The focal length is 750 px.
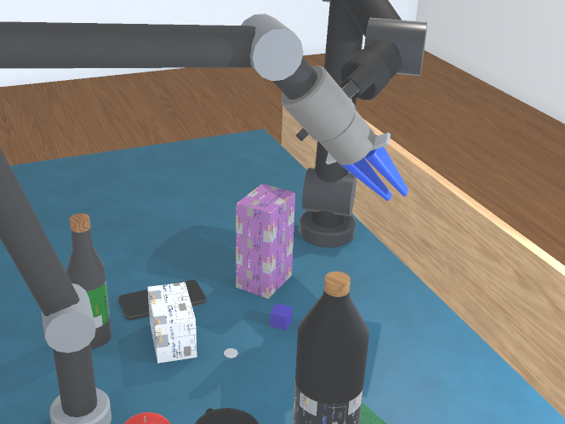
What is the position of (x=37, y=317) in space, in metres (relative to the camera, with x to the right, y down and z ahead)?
(-0.429, 0.184, 1.297)

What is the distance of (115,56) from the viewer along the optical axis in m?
0.829

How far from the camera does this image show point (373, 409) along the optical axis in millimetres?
1127

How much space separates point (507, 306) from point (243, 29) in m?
0.713

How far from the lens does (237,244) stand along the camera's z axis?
1345mm

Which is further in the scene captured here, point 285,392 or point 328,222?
point 328,222

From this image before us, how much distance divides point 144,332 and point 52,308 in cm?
33.6

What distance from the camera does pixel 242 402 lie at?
113.2 cm

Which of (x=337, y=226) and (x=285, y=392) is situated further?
(x=337, y=226)

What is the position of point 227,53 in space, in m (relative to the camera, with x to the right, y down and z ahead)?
(-0.065, -0.187, 0.876)

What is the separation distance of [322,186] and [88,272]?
521mm

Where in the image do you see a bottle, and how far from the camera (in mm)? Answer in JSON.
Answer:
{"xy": [89, 276], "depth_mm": 1164}

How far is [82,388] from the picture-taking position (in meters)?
1.025

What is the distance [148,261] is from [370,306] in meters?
0.442

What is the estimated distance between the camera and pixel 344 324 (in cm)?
88.0

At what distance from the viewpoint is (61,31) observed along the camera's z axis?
0.804m

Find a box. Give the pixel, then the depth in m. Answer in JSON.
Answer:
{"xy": [265, 239], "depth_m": 1.308}

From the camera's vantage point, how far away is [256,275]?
135.4 cm

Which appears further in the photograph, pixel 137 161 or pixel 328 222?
pixel 137 161
